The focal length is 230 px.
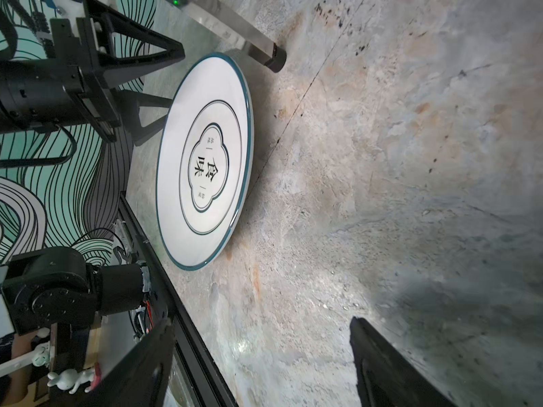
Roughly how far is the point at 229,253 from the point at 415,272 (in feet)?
0.478

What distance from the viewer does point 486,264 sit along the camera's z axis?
0.091 metres

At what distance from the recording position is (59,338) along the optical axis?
558 mm

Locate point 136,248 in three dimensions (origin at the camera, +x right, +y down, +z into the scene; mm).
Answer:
(-234, 73, 387)

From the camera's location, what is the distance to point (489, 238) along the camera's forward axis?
0.297ft

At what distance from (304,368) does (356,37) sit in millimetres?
189

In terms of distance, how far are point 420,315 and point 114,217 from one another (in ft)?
2.166

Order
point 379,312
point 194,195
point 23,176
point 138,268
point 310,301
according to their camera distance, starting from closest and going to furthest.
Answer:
point 379,312 → point 310,301 → point 194,195 → point 138,268 → point 23,176

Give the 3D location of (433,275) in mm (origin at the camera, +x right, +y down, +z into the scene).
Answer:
(69, 29, 102)

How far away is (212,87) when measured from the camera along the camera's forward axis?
223 millimetres

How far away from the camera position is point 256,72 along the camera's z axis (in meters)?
0.199

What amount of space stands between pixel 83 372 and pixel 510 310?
0.791 m

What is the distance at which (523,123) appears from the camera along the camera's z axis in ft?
0.282

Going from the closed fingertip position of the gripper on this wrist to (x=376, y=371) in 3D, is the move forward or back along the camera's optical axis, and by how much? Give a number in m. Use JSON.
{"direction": "back", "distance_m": 0.017}

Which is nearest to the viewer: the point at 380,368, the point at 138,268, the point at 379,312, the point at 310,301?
the point at 380,368

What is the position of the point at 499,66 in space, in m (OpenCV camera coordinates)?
(0.087, -0.050, 0.092)

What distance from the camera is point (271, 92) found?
18.3 cm

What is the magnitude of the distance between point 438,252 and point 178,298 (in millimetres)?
272

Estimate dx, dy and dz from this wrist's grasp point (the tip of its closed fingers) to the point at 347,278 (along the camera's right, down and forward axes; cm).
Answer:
(4.7, -1.1, 3.4)

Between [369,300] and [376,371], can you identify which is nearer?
[376,371]

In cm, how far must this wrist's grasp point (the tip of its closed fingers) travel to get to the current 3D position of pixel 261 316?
8.6

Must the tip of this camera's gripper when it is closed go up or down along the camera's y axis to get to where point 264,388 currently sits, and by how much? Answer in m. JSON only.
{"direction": "down", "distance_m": 0.076}

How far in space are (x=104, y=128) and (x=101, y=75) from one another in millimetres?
83

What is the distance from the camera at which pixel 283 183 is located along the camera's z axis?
16.7 centimetres

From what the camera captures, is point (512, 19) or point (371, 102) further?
point (371, 102)

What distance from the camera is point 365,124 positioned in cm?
12.7

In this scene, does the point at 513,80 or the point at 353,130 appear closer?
the point at 513,80
